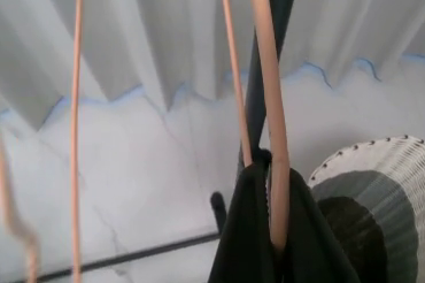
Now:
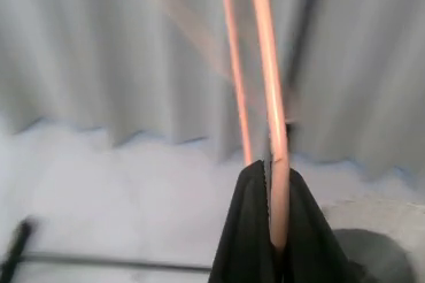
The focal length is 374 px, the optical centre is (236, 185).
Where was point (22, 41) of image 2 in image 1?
out of view
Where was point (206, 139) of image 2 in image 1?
[142, 86]
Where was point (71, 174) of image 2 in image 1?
[1, 176]
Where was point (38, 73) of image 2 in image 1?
out of view
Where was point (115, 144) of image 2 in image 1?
[36, 124]
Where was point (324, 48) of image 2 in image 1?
out of view
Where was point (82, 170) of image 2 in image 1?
[11, 168]
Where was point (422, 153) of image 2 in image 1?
[389, 43]
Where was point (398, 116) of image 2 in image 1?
[359, 12]
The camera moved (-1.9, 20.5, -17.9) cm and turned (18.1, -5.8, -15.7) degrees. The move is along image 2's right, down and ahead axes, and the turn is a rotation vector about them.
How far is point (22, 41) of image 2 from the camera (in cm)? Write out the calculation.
In image 1: out of view, so can't triangulate
Depth by eye ≈ 123.9 cm
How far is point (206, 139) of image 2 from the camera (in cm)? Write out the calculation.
In image 1: (142, 86)
Lens distortion: small
Corrected for the turn = (142, 86) rotated by (-18.1, 5.8, 15.7) degrees = (197, 190)
Disparity in y = 190 − 139 = 51 px
Pixels from centre = 190 − 185 = 5 px
Depth = (focal length × move down − pixels from centre × move ahead) ÷ disparity = (374 × 20.5 − 5 × (-17.9)) ÷ 51 = (7667 − (-89.5)) ÷ 51 = 7756.5 ÷ 51 = 152.1 cm
